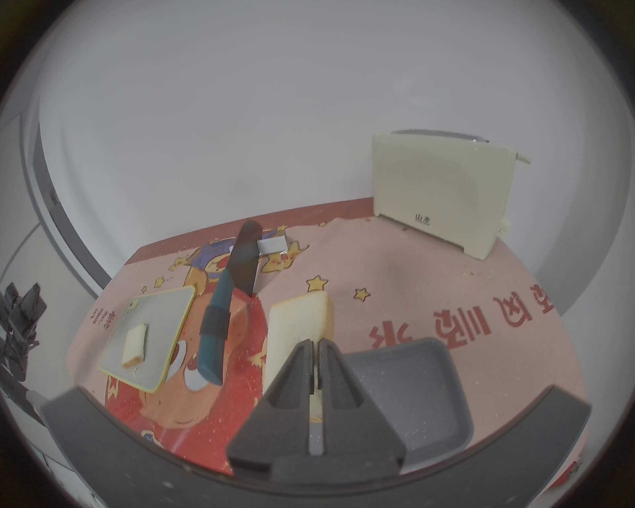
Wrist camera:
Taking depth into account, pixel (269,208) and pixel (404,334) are 415 millimeters apart.
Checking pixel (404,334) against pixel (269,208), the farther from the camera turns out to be pixel (269,208).
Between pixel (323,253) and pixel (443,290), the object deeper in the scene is pixel (323,253).
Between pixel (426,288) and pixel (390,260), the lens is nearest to pixel (426,288).
